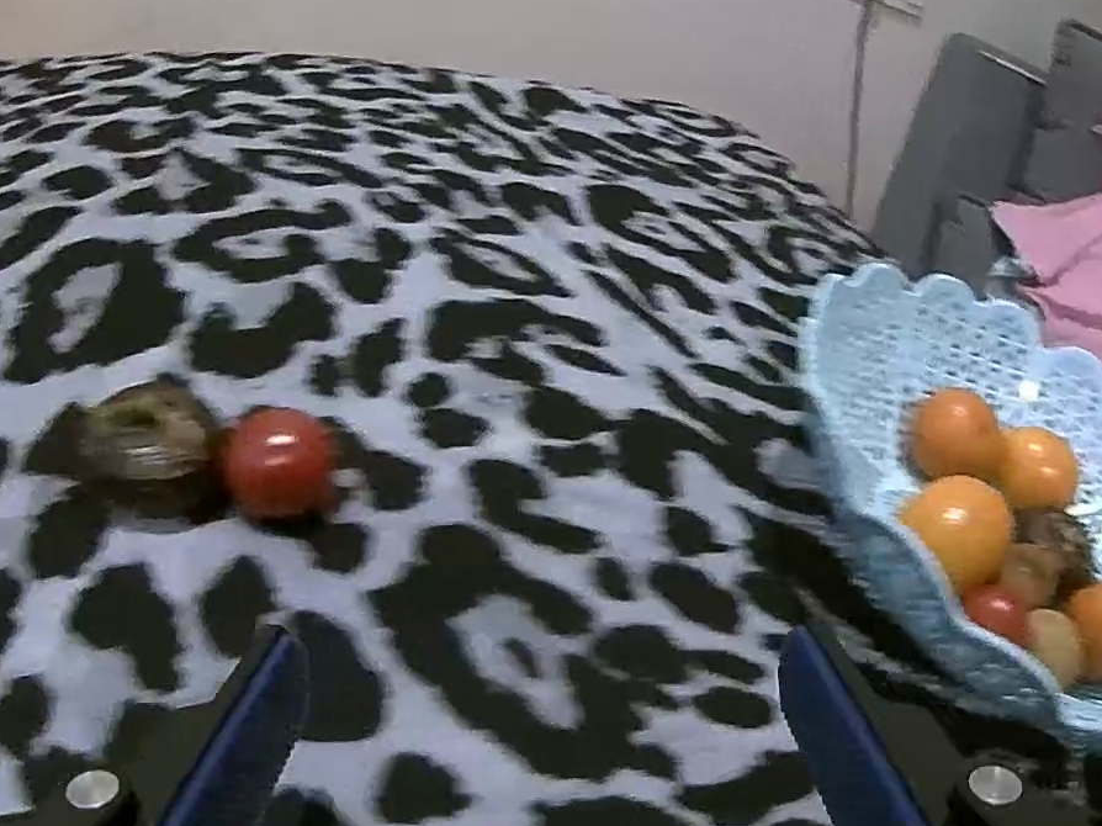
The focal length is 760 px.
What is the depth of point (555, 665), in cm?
17.8
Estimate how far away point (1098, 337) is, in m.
0.955
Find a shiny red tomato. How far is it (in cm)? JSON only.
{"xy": [280, 455], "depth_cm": 18.0}
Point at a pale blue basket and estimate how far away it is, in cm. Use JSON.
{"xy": [883, 338], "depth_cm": 27.8}
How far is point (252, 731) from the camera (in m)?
0.090
